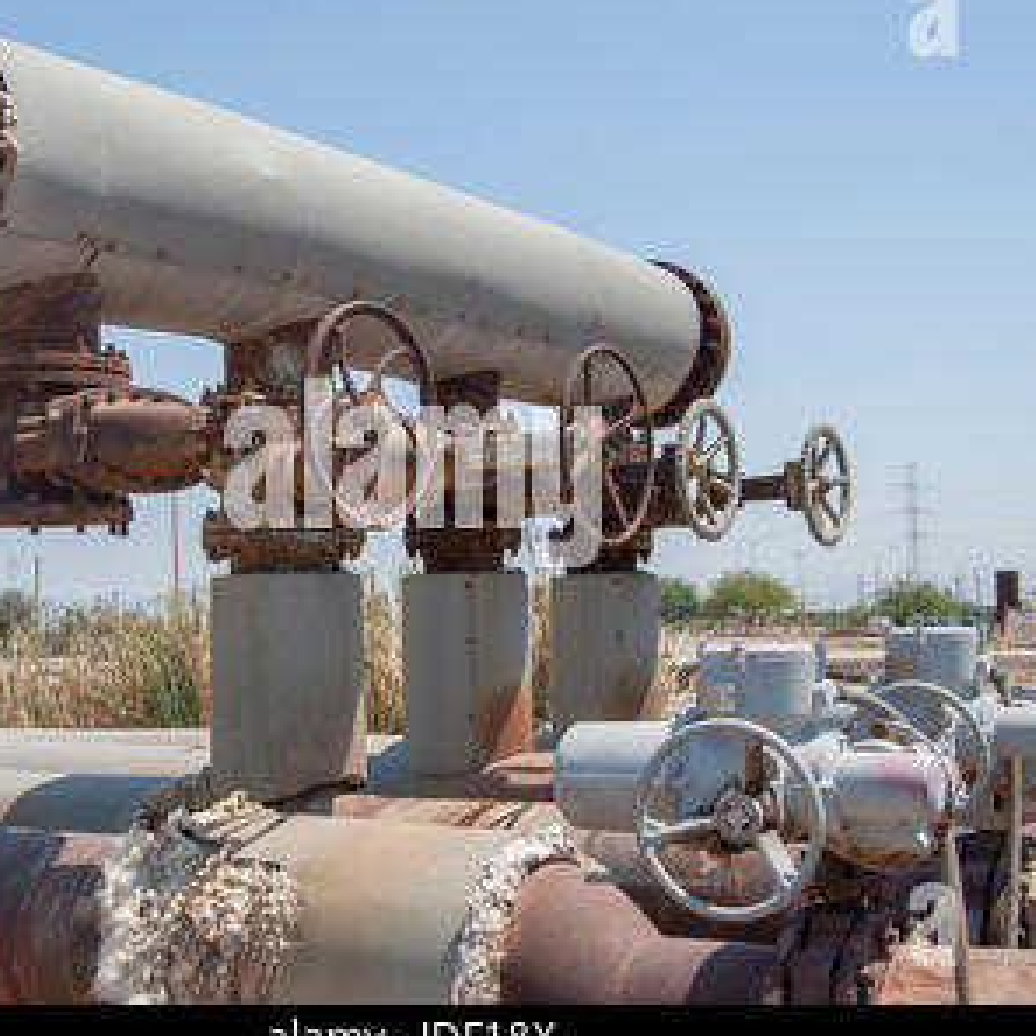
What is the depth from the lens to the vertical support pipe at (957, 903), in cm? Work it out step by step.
Opposite edges: (948, 827), (966, 1004)
Actual size parallel to the image plane ≈ 27.0 cm
Size in pixels = sqrt((966 - 948)^2 + (1004 - 827)^2) = 178 px
Focal length ≈ 1480 px
Distance from the camera = focal length * actual size / size in pixels = 1480 * 27.0 / 178 = 224.5 cm
